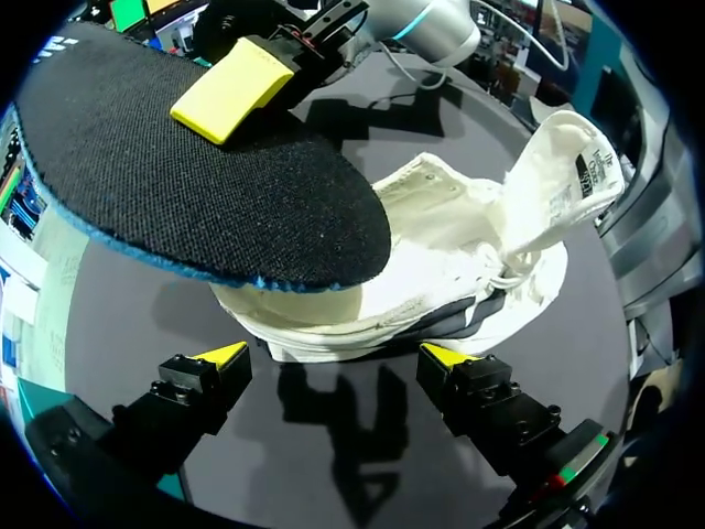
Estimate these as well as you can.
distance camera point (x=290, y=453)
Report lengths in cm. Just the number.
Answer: 13.7
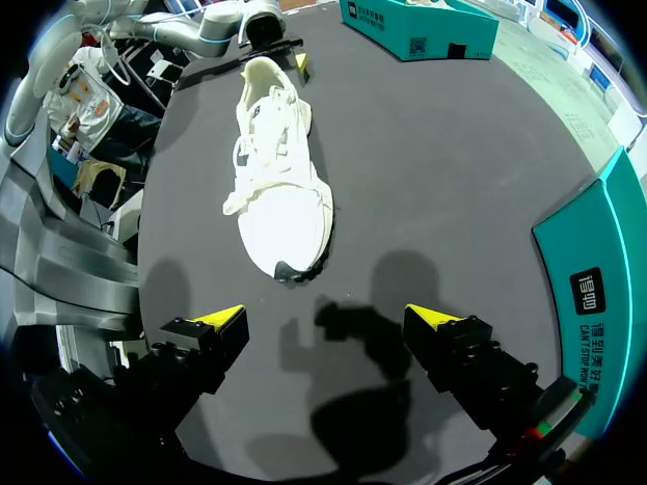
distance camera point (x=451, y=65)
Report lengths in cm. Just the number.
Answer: 30.1
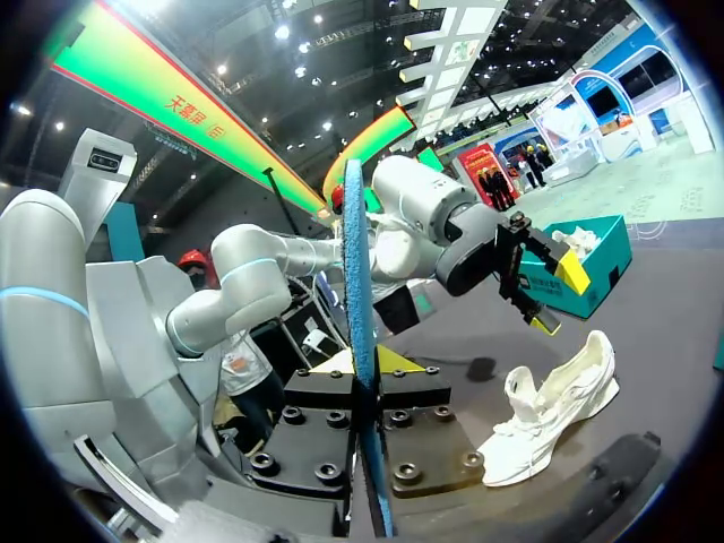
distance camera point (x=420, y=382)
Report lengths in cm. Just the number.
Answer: 7.9
